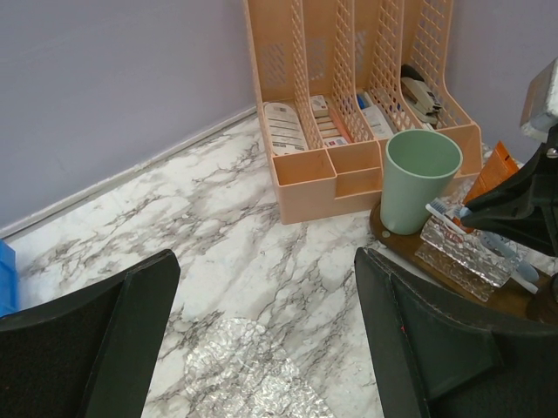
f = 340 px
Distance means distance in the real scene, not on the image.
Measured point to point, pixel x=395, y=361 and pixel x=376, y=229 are 40cm apart.
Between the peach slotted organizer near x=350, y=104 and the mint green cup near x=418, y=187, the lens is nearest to the mint green cup.
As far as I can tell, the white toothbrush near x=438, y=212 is 39cm from the camera.
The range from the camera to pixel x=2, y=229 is 56cm.
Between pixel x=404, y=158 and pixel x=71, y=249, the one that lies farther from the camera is pixel x=71, y=249.
